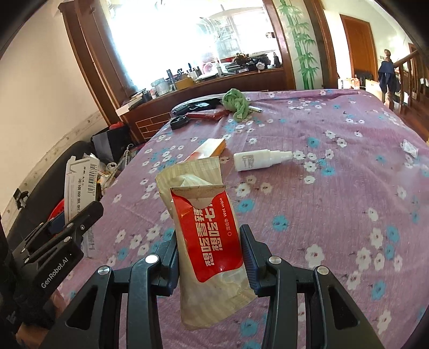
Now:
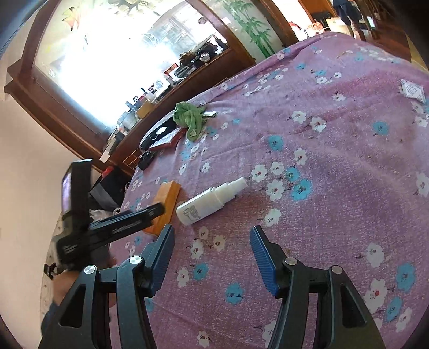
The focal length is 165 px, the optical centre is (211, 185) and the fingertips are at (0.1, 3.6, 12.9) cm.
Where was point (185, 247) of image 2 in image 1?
[230, 187]
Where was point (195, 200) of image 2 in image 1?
[254, 152]
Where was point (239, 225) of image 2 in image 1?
[283, 179]
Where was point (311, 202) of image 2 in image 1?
[334, 178]
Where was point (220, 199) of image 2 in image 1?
[273, 158]
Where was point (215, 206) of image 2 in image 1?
[267, 162]
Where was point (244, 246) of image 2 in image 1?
[288, 193]
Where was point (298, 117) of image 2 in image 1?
[329, 134]
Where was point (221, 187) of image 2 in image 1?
[275, 151]
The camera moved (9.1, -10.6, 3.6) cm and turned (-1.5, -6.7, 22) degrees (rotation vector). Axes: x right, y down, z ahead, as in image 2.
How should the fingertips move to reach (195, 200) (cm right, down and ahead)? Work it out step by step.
Same point in image 1: (254, 152)
Lens distortion: small
Without the rotation = (254, 152) rotated by (1.5, 6.7, -22) degrees = (258, 128)
Parallax in y = 128 - 200 = -72 px
Pixels from centre = 128 - 185 = -57 px
Depth = (focal length * move down - pixels from centre * move ahead) / parallax = (165 * (-10.6) - (-57) * 3.6) / (-72) = (-1749 - (-205.2)) / (-72) = -1543.8 / (-72) = 21.4 cm
Right of the camera = (x - centre x) * depth / focal length = (195 - 211) * 21.4 / 165 = -2.1 cm
Down from the camera = (y - centre y) * depth / focal length = (200 - 185) * 21.4 / 165 = 1.9 cm
Offset = (right, down, depth) - fingertips = (-2.1, 1.9, 21.4) - (0.1, 3.6, 12.9) = (-2.2, -1.7, 8.5) cm
Between the fingers? no
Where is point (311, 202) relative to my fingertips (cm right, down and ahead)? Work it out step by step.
Same point in image 1: (334, 178)
Lens distortion: too large to triangulate
Depth by eye: about 13.9 cm
Right of the camera: about 9.8 cm
Down from the camera: about 1.6 cm
Offset = (right, down, depth) - fingertips = (9.8, 1.6, 13.9) - (0.1, 3.6, 12.9) = (9.7, -2.0, 1.0) cm
Between the fingers? no
